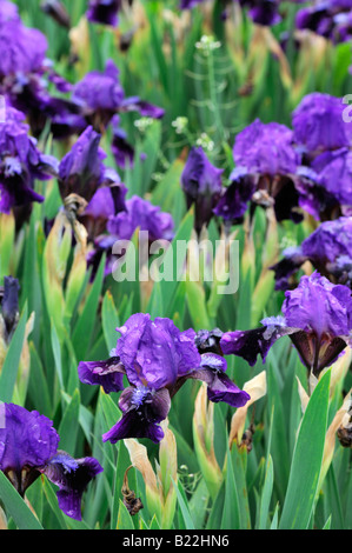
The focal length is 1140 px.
The surface at (137, 387) lies at a distance from the green leaf at (306, 460) of about 0.09m.
From the viewpoint of this photo, the green leaf at (306, 460) is 0.56m away.
Given the surface at (217, 375) and the surface at (341, 255), the farther one from the lens is the surface at (341, 255).
In camera coordinates, the surface at (138, 368) has a depth of 0.55m.
The camera is separated from the surface at (137, 387) by 0.55m.
The distance separating the surface at (341, 255) and the surface at (217, 375) is roughly 0.16m.
